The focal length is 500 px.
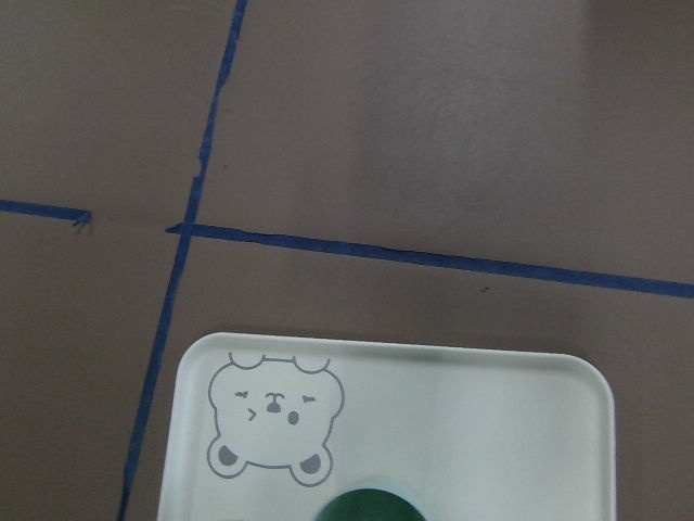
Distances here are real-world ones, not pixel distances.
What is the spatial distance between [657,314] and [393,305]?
188mm

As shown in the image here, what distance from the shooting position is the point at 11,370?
0.407m

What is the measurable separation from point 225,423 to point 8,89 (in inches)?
14.64

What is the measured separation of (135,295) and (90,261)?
5.2 cm

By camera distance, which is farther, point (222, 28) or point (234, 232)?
point (222, 28)

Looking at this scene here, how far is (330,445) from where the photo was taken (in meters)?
0.363

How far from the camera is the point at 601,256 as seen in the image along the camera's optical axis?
14.57 inches

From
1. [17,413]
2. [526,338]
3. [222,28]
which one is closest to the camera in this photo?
[526,338]

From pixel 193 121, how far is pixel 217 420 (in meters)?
0.250

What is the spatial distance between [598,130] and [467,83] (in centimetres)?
10.8

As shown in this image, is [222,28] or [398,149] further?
[222,28]

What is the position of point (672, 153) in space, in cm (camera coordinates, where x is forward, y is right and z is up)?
(37.9, 24.6, 8.0)

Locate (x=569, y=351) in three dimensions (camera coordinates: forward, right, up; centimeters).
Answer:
(35.9, 15.9, -6.6)

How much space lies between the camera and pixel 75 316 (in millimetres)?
410

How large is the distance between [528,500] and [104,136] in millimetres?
446

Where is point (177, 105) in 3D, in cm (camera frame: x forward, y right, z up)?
(43.9, -15.0, 13.4)

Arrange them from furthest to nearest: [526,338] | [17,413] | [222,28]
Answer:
[222,28] > [17,413] > [526,338]

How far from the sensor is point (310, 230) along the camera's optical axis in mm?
401

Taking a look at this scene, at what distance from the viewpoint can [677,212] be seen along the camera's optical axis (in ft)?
1.214

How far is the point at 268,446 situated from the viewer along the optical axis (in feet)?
1.207

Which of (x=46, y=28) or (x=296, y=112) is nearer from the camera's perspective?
(x=296, y=112)

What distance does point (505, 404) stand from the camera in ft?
1.162

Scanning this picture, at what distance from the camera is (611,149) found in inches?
15.19
